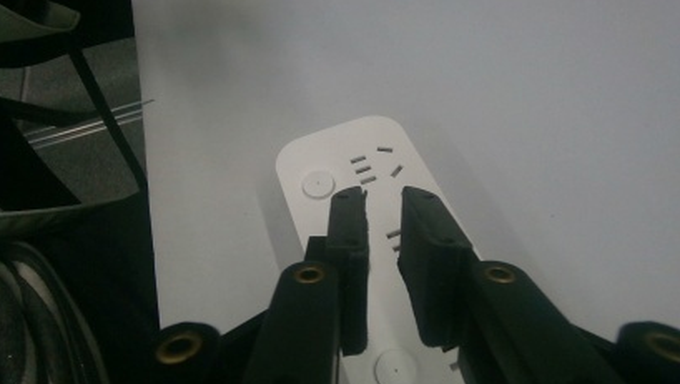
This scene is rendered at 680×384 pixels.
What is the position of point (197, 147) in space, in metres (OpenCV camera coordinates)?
(-0.090, -0.028, 0.228)

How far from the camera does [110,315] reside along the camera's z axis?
26.2 cm

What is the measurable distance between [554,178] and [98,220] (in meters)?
0.360

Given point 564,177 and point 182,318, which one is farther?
point 564,177

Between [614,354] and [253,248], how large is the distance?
0.160 meters

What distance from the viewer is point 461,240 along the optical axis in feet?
0.258

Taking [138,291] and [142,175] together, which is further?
[142,175]

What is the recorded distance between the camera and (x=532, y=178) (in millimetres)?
204

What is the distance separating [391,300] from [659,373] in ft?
0.314

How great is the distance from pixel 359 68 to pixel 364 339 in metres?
0.214

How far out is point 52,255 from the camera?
0.933ft

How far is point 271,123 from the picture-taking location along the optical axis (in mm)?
235

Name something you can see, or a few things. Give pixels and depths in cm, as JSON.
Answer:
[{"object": "round buttons", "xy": [318, 185], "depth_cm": 16.9}]

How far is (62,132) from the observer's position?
1.183m

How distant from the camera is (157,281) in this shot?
18.4 centimetres

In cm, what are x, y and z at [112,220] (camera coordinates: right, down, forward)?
(-20.5, 2.5, 32.4)

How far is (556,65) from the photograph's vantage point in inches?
9.81

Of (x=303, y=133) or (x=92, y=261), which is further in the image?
(x=92, y=261)
